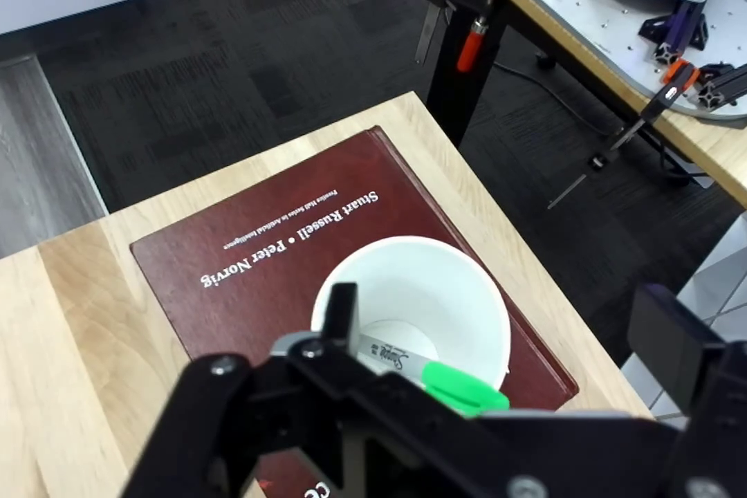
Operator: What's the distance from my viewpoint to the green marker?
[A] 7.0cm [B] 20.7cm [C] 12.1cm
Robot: B
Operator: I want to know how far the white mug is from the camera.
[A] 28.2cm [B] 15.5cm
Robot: A
